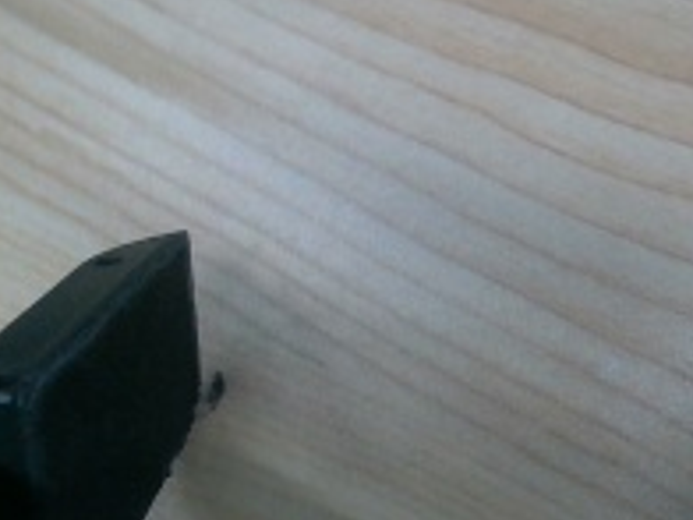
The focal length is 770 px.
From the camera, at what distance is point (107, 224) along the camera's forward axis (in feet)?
0.394

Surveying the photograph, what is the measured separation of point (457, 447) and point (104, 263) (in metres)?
0.049

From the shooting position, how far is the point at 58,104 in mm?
131

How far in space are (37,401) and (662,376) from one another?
7.6cm

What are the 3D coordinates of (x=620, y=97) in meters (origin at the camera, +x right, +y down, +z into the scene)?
(0.044, -0.026, 0.119)

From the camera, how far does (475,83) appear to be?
12.4 cm

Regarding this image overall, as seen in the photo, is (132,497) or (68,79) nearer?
(132,497)

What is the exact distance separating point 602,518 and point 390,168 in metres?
0.058

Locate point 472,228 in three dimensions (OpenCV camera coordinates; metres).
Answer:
(0.019, -0.005, 0.112)

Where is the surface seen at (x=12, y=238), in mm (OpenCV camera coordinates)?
(-49, -3, 121)

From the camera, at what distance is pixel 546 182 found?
0.114 meters

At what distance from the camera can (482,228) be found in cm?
11.2

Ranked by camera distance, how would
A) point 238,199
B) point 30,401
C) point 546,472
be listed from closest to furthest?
1. point 30,401
2. point 546,472
3. point 238,199

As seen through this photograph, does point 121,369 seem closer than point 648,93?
Yes

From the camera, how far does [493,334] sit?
0.105m

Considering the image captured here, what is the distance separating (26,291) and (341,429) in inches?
1.99

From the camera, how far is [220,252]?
0.379 ft

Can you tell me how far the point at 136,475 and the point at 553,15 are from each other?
0.098 metres

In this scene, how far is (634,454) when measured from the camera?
0.316 feet

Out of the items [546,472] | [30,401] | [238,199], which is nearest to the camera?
[30,401]

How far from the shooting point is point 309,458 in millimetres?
101

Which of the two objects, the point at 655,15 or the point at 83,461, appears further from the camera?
the point at 655,15
